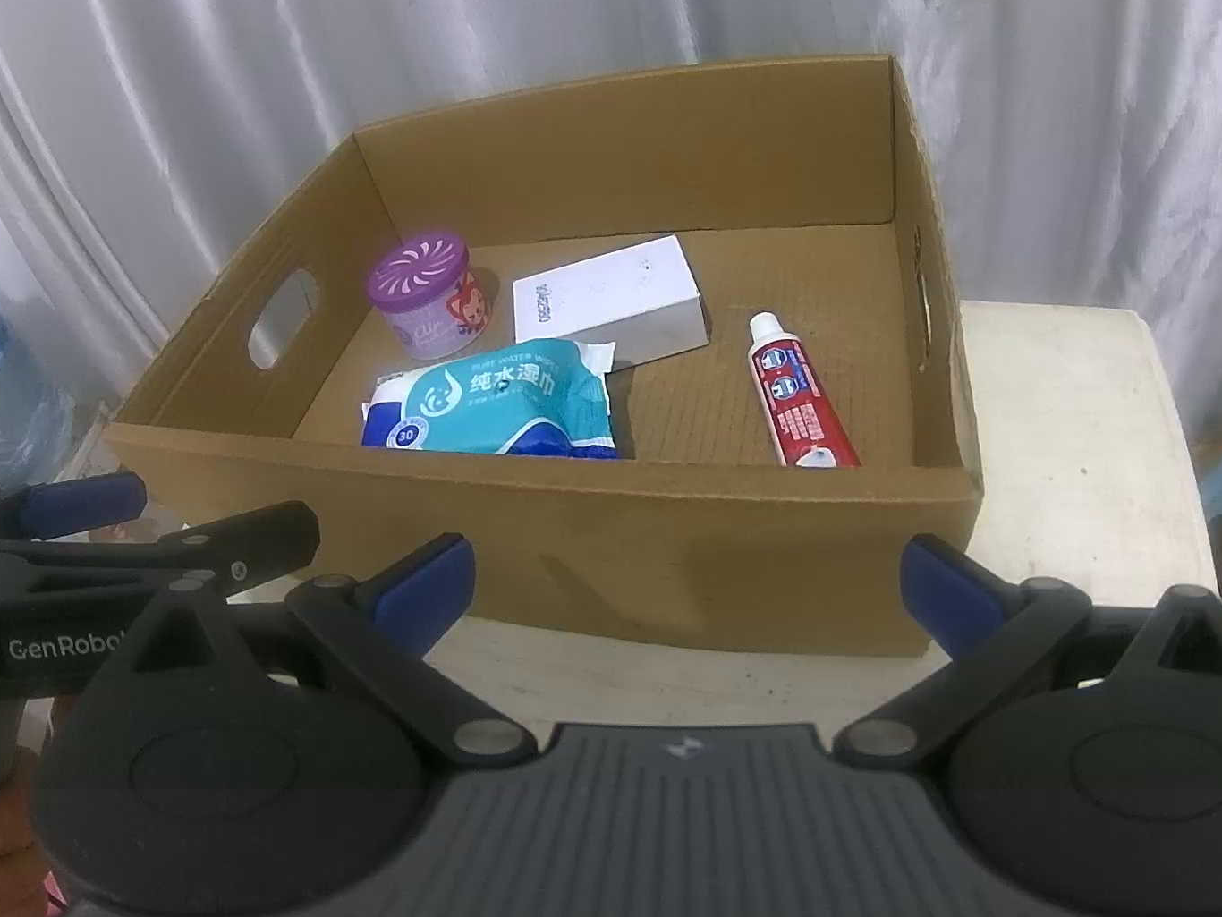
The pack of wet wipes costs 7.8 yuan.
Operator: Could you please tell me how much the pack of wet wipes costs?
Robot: The pack of wet wipes costs 7.8 yuan.
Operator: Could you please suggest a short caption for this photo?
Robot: Gripper facing a box of household items
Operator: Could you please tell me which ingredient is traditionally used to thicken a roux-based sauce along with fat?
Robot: Flour
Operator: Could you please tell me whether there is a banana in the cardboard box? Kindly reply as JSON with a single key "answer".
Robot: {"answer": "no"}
Operator: What is the maximum extent of the white carton at (607, 302)?
Robot: 3.4 inches
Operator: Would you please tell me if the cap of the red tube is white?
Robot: Yes, it is white.
Operator: What's the actual width across the white carton at (607, 302)?
Robot: 2.3 inches
